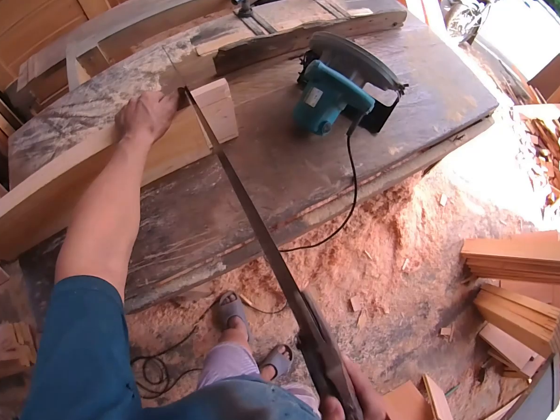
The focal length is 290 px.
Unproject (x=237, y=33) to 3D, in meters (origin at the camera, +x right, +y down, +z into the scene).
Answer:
(-0.106, -0.547, 0.759)

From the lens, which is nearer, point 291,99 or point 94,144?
point 94,144

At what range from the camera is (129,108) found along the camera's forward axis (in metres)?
0.40

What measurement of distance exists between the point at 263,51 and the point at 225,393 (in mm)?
754

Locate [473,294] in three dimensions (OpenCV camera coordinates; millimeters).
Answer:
(1194, 464, 1390)

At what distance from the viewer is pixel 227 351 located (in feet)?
2.28

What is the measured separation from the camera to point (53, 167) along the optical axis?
40.3 cm

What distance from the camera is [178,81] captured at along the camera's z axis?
689 millimetres

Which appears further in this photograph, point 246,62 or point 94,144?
point 246,62

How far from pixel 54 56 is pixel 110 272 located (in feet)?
4.67

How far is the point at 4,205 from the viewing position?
37.3 cm

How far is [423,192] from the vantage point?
1528 millimetres

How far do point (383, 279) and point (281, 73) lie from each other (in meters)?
1.11

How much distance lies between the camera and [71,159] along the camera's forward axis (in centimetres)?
40.9

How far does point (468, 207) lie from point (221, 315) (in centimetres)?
161.1

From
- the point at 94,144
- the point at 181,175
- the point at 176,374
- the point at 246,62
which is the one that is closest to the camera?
the point at 94,144

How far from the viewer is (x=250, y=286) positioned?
130.7 centimetres

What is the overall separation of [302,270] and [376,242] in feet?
1.33

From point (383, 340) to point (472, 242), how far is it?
797 millimetres

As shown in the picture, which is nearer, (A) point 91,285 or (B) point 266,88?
(A) point 91,285

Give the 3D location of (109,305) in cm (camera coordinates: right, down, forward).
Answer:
(-14.3, 8.2, 20.4)

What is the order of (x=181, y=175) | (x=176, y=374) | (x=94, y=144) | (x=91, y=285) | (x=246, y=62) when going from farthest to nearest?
(x=176, y=374)
(x=246, y=62)
(x=181, y=175)
(x=94, y=144)
(x=91, y=285)

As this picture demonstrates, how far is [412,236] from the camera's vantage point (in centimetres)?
143.2
